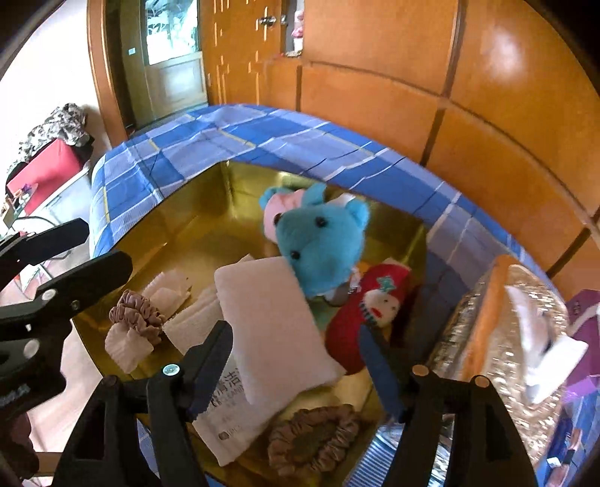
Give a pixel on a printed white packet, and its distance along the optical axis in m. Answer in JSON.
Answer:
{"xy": [228, 419], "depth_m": 0.121}

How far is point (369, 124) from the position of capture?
17.54 inches

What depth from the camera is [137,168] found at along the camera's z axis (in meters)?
0.382

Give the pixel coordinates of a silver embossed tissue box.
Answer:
(498, 330)

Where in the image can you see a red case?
[45, 168]

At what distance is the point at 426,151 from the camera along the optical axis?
1.252 ft

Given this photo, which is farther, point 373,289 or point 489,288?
point 373,289

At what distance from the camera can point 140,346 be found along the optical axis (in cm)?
14.8

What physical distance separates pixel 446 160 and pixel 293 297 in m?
0.432

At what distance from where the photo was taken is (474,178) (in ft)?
1.077

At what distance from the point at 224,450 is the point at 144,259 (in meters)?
0.224

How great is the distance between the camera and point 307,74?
46.6cm

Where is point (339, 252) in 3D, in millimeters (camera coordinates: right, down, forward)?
(32, -7, 164)

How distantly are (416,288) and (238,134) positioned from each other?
47.9 centimetres

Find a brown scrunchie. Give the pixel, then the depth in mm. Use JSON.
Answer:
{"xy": [315, 441], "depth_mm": 125}

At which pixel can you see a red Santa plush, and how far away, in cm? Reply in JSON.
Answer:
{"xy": [371, 304], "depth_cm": 17.7}

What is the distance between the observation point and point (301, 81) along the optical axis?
1.623ft

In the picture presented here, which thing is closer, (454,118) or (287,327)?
(287,327)

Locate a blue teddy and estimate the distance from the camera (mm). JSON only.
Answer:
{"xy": [322, 244], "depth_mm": 165}

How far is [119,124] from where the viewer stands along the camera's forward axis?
3.364ft

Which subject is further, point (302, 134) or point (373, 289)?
point (302, 134)

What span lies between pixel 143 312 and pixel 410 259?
26.2cm

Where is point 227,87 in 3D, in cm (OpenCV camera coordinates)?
(-47.6, -123.4, 124.2)
